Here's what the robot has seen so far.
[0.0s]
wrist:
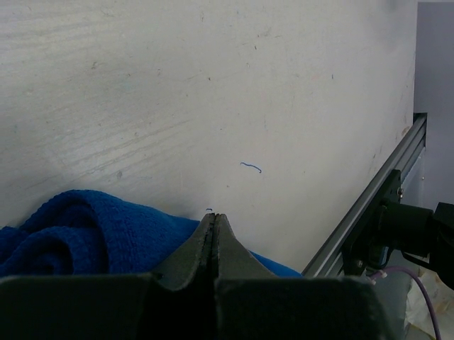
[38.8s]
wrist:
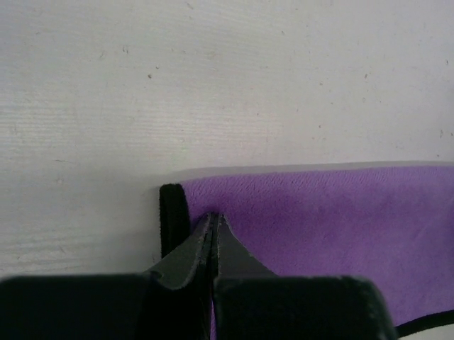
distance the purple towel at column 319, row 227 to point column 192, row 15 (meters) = 0.156
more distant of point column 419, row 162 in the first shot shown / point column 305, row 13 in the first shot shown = point column 419, row 162 in the first shot shown
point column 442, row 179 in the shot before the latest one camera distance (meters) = 0.589
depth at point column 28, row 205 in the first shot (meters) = 0.103
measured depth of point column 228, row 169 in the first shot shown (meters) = 0.176
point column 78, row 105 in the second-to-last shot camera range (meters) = 0.110
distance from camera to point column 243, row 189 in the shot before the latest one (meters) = 0.190
